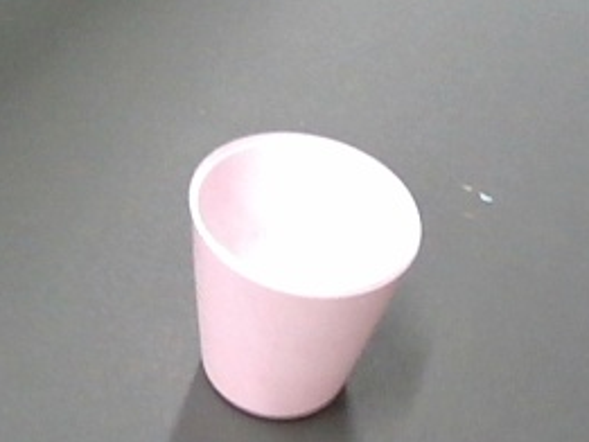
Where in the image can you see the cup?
(305, 269)

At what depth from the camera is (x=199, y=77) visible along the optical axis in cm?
47.9

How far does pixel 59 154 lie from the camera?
41.5 cm

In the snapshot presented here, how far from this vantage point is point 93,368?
1.075 feet

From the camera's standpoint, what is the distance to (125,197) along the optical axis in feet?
1.31

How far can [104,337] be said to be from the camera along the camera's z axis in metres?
0.34

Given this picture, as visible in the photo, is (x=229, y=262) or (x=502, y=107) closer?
(x=229, y=262)

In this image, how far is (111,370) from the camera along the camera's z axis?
328 mm

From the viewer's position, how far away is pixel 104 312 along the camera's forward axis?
349 millimetres

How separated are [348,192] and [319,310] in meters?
0.06

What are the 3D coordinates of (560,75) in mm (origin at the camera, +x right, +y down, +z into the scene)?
(166, -90, 550)

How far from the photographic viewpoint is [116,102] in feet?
1.48

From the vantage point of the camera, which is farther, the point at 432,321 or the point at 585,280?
the point at 585,280

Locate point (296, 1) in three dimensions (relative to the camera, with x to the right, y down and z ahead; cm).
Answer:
(0.3, -13.2, 55.6)

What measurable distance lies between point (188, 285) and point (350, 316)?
0.361 ft

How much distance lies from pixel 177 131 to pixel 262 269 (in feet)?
0.44

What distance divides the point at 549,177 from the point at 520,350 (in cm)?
13.3

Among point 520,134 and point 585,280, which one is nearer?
point 585,280
